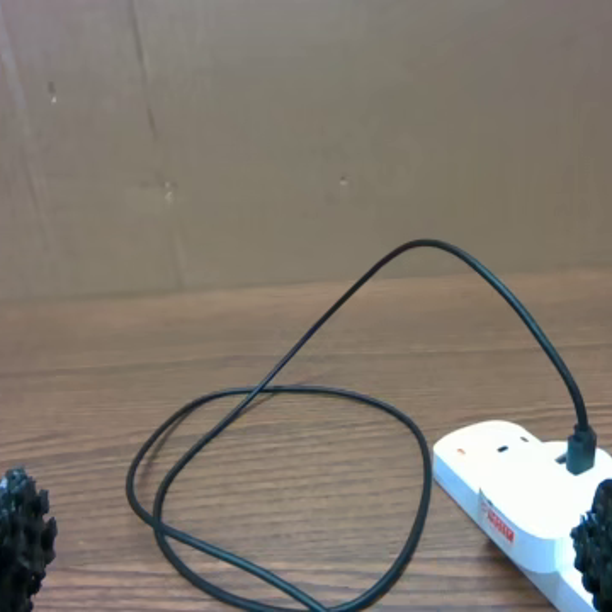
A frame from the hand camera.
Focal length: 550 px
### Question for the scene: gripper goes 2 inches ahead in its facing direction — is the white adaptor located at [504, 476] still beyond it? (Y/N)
Y.

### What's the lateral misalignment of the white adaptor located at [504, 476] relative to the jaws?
Right 3.4 inches.

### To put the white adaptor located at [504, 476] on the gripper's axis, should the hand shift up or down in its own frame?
Down.

